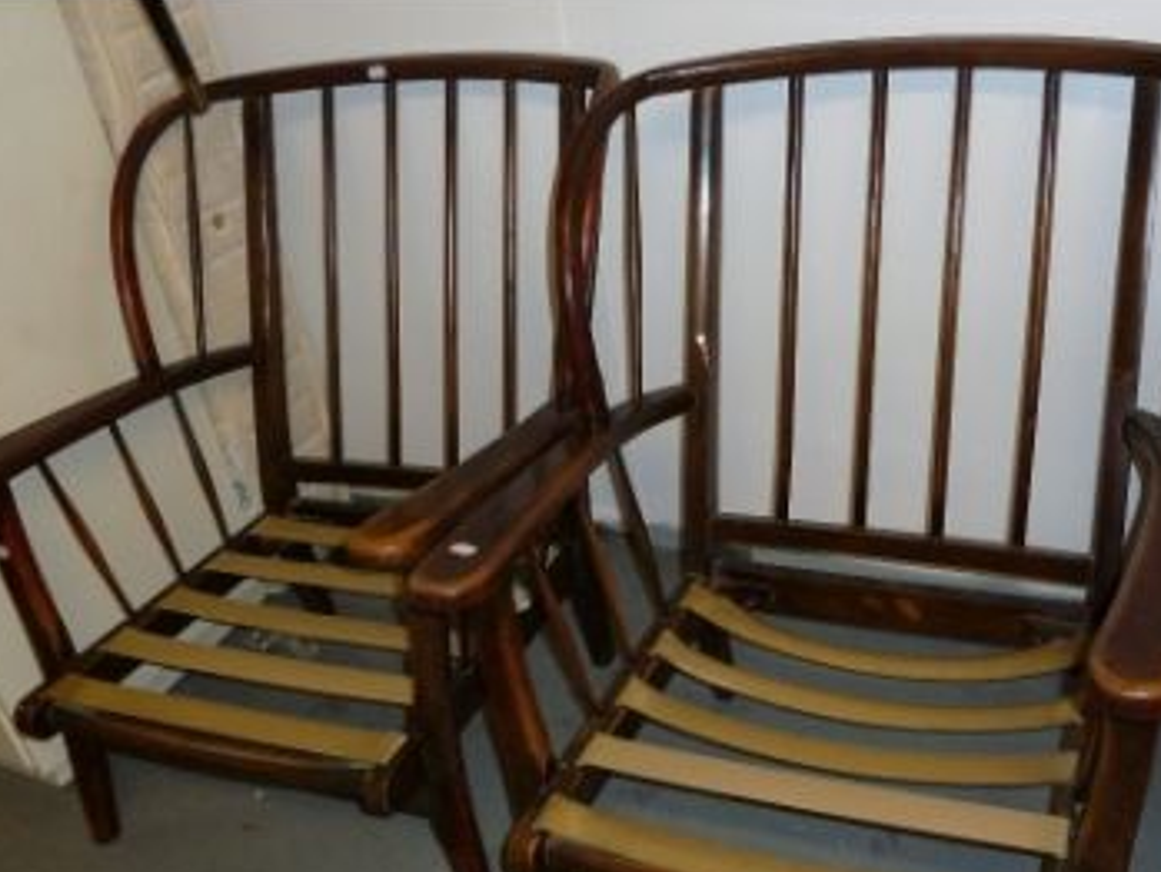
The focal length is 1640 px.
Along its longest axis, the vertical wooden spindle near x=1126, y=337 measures 47 centimetres.
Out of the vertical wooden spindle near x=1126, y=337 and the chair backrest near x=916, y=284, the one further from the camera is the chair backrest.
